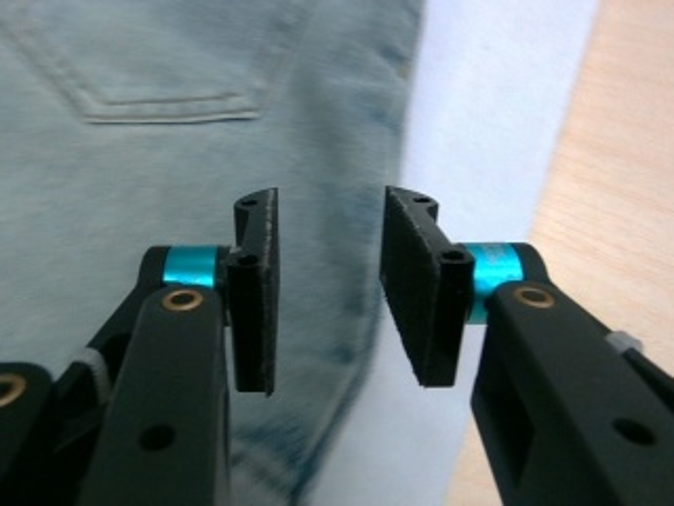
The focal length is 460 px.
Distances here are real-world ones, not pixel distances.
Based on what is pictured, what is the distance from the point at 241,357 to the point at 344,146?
118 mm

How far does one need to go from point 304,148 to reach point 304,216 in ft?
0.105

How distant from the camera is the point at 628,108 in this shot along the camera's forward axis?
0.694 ft

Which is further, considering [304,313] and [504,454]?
[304,313]

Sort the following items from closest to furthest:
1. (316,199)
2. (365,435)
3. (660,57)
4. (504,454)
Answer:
(504,454), (365,435), (316,199), (660,57)

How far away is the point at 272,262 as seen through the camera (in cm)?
9.1

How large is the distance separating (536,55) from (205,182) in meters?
0.162

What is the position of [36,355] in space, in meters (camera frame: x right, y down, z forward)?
(-0.101, 0.034, 0.144)

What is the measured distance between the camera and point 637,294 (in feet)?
0.566

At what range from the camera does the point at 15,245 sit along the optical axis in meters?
0.159

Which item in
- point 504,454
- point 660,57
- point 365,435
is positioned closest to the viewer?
point 504,454

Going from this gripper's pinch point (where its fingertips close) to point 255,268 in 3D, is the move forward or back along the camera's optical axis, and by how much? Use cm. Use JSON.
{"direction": "back", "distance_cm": 3.2}

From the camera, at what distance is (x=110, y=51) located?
202 millimetres

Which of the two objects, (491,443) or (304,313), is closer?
(491,443)

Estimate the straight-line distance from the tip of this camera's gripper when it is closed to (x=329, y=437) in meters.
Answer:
0.057

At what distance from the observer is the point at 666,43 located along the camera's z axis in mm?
234

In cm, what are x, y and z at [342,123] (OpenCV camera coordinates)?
(0.2, -5.4, 19.0)

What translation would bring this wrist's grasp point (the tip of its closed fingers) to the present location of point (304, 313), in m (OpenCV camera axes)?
(-0.010, 0.014, 0.043)

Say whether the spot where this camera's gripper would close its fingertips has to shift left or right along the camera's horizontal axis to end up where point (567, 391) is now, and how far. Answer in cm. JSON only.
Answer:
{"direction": "right", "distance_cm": 3.0}

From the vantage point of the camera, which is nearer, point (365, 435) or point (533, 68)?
point (365, 435)

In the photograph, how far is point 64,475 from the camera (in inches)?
2.13

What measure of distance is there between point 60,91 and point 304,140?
4.37 inches

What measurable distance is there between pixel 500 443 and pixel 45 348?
0.143m

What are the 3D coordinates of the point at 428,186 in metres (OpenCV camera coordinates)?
(0.035, -0.026, 0.181)

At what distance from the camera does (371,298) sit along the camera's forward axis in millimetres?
161

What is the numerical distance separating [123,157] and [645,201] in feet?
0.684

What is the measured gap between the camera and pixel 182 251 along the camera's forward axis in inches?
3.53
